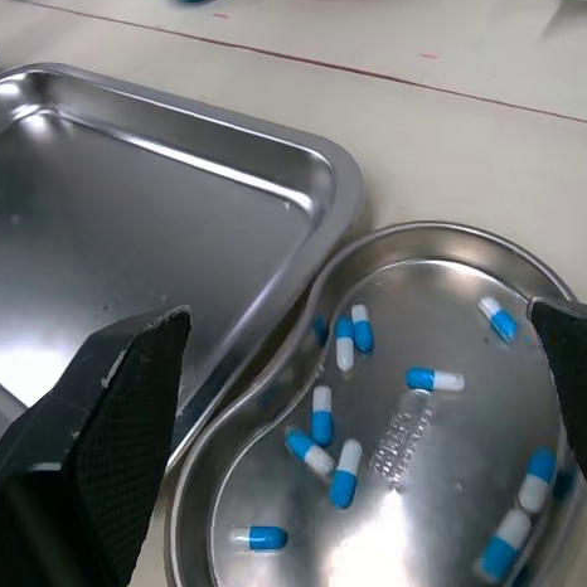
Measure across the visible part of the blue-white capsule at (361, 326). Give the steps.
True span ≈ 2.1 cm
Edge pixels: (359, 304), (365, 352)
Apparent span = √((365 − 359)² + (352 − 304)²) = 48 px
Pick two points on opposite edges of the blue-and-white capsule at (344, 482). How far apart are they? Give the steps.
True span ≈ 2.3 cm
Edge pixels: (338, 507), (356, 440)
Apparent span = √((356 − 338)² + (507 − 440)²) = 69 px
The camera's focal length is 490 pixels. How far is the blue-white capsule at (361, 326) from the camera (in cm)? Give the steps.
Depth = focal length × true span ÷ apparent span = 490 × 2.1 ÷ 48 = 21.4 cm
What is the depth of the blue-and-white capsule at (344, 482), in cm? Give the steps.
Depth = focal length × true span ÷ apparent span = 490 × 2.3 ÷ 69 = 16.3 cm
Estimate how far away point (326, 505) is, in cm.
16.7
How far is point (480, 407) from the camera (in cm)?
18.1
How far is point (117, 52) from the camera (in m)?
0.383
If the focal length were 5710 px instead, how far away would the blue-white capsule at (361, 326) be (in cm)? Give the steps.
Depth = focal length × true span ÷ apparent span = 5710 × 2.1 ÷ 48 = 249.8 cm
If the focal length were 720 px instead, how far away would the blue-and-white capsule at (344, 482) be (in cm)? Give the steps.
Depth = focal length × true span ÷ apparent span = 720 × 2.3 ÷ 69 = 24.0 cm
